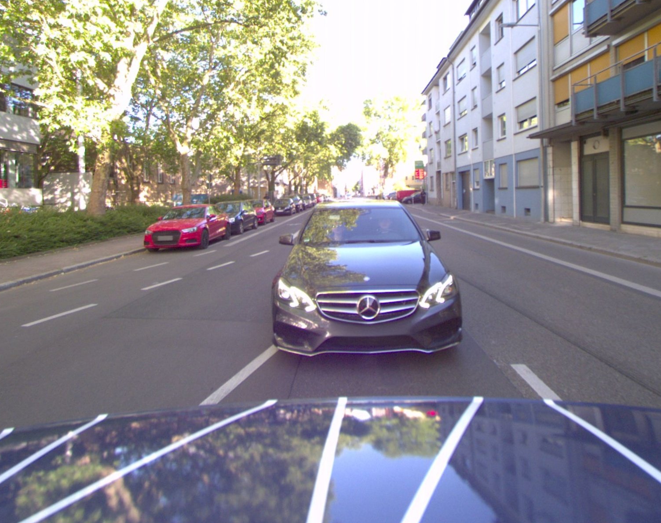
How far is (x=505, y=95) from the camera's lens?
20429 millimetres

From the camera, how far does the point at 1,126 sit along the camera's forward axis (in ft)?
80.5

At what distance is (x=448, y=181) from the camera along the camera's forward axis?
34.5 metres

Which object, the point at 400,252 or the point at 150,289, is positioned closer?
the point at 400,252

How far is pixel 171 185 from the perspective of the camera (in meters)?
53.8

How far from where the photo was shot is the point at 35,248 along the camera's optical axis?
11.4 metres

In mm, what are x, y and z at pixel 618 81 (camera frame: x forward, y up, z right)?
(9759, 4754, 7692)

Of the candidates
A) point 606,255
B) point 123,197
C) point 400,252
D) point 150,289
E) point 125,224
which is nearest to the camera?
point 400,252

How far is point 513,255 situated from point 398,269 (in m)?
7.38

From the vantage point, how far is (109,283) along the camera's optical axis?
893 centimetres

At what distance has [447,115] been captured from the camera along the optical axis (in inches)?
1319

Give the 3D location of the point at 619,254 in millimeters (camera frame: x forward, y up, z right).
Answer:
(9816, 217, 7235)

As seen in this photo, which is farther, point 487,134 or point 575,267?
point 487,134

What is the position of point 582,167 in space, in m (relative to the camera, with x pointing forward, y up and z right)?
(14.23, 3.50, 9.43)

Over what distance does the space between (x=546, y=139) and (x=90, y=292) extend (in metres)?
16.4

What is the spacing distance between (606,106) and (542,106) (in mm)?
6291

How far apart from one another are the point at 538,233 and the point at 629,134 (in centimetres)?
433

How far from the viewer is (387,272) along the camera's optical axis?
13.2ft

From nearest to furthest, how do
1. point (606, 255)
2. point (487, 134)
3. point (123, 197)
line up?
point (606, 255) → point (487, 134) → point (123, 197)

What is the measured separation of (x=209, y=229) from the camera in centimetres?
1323

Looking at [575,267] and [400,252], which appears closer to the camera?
[400,252]

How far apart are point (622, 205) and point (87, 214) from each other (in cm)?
1852

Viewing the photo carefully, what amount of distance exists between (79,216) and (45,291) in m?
7.12
